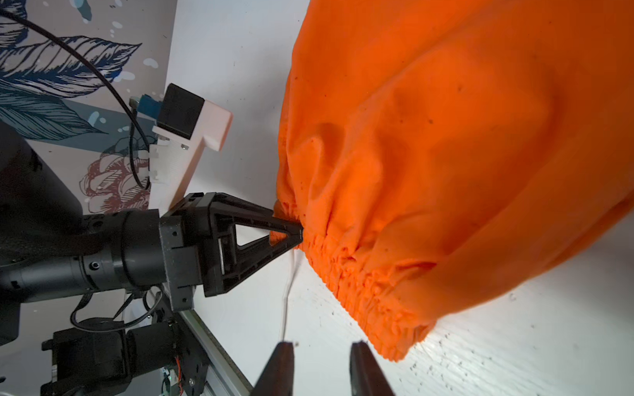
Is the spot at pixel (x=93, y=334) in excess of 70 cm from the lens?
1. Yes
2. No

2. No

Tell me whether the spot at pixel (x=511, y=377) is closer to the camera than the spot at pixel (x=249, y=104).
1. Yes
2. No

1. Yes

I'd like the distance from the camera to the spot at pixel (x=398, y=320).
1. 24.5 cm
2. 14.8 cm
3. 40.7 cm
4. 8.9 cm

2. 14.8 cm

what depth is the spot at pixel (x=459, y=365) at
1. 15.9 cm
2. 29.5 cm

1. 15.9 cm

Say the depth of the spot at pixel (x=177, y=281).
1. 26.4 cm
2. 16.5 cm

2. 16.5 cm

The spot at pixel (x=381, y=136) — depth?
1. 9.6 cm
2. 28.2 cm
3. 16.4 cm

3. 16.4 cm

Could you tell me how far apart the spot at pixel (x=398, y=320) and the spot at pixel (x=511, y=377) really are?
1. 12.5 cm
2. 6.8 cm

2. 6.8 cm

